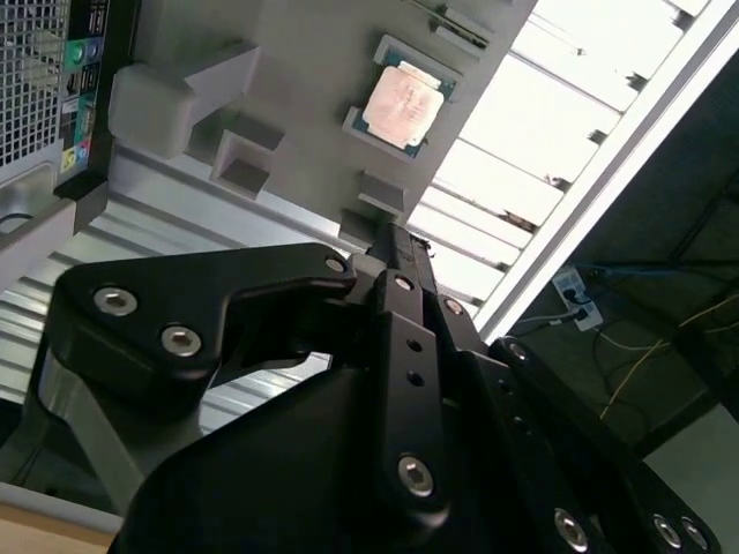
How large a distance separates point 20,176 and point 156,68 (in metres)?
0.135

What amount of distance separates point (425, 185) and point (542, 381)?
0.248m

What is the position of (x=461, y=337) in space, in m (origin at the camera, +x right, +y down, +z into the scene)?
(0.023, 0.015, 0.112)

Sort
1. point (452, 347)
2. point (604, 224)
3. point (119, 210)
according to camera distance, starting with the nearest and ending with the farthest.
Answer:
1. point (452, 347)
2. point (119, 210)
3. point (604, 224)

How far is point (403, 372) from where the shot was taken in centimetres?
8.2

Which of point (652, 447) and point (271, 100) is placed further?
point (652, 447)

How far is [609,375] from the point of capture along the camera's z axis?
1.508 metres

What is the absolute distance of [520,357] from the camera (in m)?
0.114

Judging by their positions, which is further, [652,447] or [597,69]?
[652,447]

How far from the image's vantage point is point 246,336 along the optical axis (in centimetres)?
9.8

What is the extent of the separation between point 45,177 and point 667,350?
166.7 centimetres

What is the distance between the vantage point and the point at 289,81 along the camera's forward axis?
0.301 meters

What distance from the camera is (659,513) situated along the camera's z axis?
80 millimetres

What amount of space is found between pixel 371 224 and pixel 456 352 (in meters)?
0.250

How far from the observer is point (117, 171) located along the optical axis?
0.346 m

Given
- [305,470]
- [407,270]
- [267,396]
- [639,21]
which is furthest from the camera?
[267,396]

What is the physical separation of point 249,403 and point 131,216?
0.720ft

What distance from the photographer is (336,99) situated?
0.307m

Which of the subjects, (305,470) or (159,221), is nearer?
(305,470)

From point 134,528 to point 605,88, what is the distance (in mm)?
349

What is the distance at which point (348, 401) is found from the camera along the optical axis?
8.1 cm

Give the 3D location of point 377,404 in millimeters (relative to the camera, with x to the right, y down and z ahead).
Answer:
(1, 21, 73)

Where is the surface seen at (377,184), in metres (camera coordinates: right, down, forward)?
(0.007, -0.064, 0.326)
